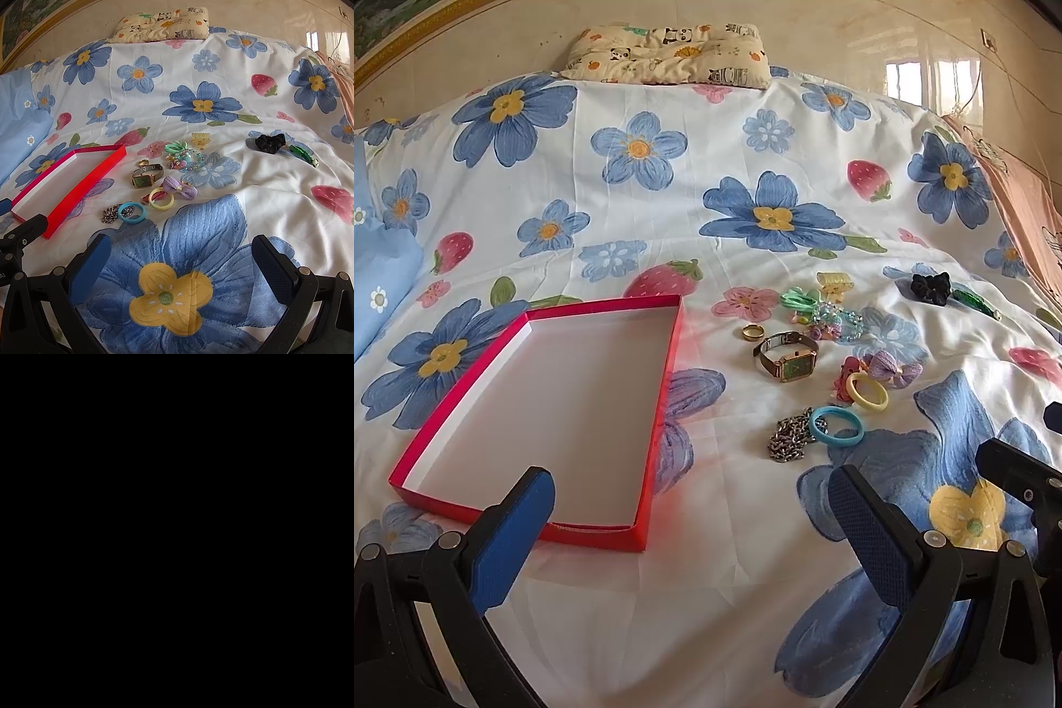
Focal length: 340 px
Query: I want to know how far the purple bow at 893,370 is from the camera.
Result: 237 millimeters
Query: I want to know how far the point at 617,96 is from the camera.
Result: 492 millimeters
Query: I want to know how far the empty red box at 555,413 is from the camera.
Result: 266 millimeters
